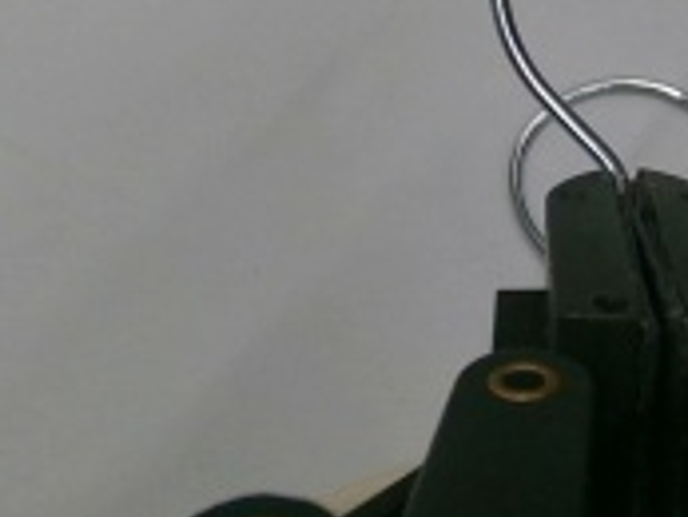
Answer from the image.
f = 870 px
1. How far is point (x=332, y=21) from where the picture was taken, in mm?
Point (x=332, y=21) sits about 203 millimetres away.
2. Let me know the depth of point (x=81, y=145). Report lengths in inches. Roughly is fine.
Looks like 8 inches.
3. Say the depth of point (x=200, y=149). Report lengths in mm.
The depth is 196 millimetres.
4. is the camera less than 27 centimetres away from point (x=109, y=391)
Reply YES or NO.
YES
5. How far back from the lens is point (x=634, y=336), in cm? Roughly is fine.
Around 8 centimetres.
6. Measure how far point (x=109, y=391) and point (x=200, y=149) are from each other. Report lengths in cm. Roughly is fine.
Approximately 5 centimetres.
